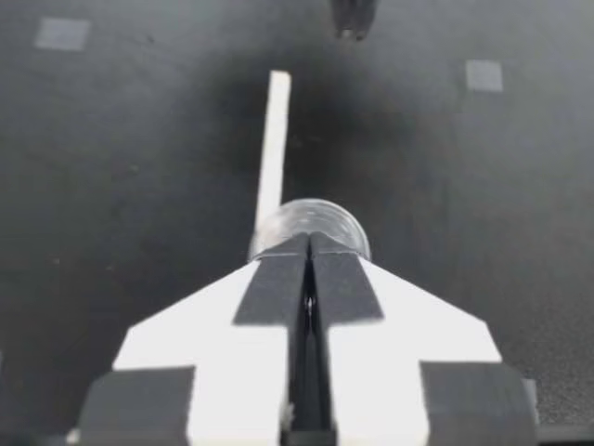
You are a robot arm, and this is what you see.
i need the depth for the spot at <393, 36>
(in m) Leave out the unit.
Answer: 0.310
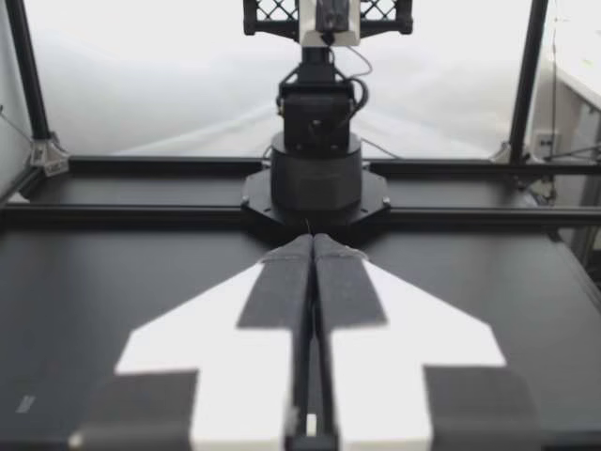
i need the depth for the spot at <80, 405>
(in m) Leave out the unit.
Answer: 0.506
